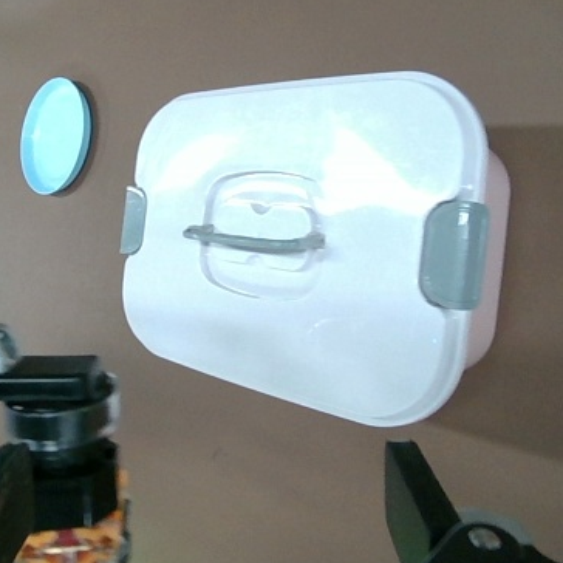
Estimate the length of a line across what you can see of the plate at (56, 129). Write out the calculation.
Actual size ≈ 18.2 cm
Edges: (47, 193), (64, 77)
Size in pixels = √((64 − 47)² + (193 − 77)²) = 117 px
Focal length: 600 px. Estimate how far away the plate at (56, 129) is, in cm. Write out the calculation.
Distance from the camera = focal length × actual size ÷ size in pixels = 600 × 18.2 ÷ 117 = 93.3 cm
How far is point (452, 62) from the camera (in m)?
0.530
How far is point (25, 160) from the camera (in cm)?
97.9
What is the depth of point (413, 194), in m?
0.380
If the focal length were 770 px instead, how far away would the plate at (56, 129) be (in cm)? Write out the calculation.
Distance from the camera = focal length × actual size ÷ size in pixels = 770 × 18.2 ÷ 117 = 119.8 cm
